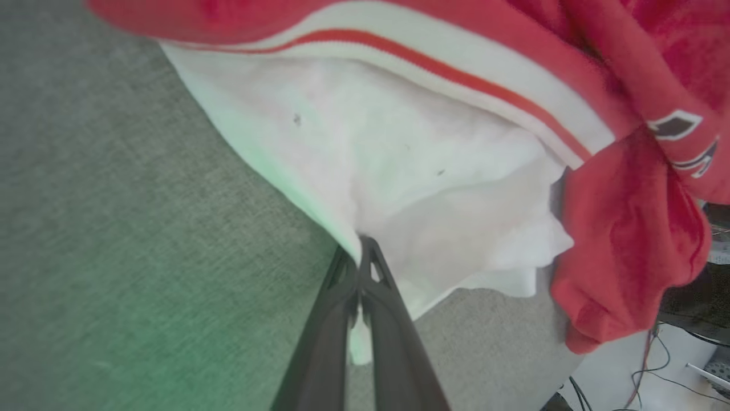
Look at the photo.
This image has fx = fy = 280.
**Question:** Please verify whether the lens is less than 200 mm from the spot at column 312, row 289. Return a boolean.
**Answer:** True

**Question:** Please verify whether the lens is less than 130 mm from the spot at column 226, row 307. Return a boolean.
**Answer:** True

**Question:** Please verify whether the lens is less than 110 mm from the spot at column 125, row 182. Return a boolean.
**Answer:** True

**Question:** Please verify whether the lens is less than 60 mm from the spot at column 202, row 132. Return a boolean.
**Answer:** False

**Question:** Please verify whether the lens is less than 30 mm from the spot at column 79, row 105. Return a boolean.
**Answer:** False

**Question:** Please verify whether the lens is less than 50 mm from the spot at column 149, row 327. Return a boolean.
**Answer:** False

